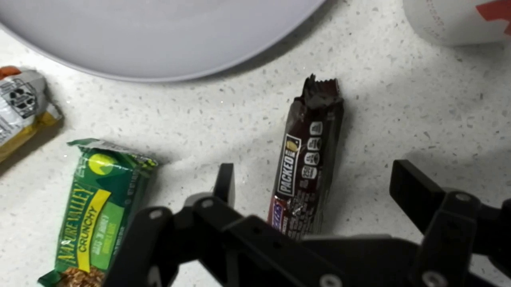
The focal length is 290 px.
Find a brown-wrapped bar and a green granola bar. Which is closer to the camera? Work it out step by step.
Brown-wrapped bar: at (316, 110), depth ≈ 15.1 cm
Green granola bar: at (114, 170), depth ≈ 17.7 cm
Depths: 15.1 < 17.7
Closer to the camera: brown-wrapped bar
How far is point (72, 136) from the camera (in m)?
0.196
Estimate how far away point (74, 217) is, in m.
0.187
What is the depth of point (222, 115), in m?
0.184
